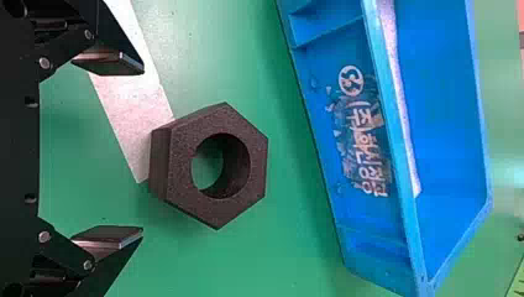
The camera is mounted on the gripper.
Carrying the black hexagonal nut to the blue bin at pixel (384, 57) means a horizontal move to the right in the frame.
Along the image's vertical axis, the blue bin at pixel (384, 57) is displaced from the black hexagonal nut in this direction: up.
